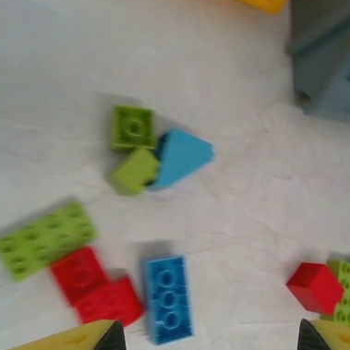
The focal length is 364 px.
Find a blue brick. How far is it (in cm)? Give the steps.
Location: (168, 298)
Opposite edges: (161, 257), (171, 341)
Span in the image = sqrt((171 - 161)^2 + (341 - 257)^2) = 85 px
Actual span ≈ 6.5 cm
Distance = focal length * actual span / span in the image = 364 * 6.5 / 85 = 27.8 cm
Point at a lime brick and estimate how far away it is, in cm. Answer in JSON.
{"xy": [45, 239], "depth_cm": 25.2}
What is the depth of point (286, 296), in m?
0.36
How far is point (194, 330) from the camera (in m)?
0.31
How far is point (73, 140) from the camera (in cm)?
27.6
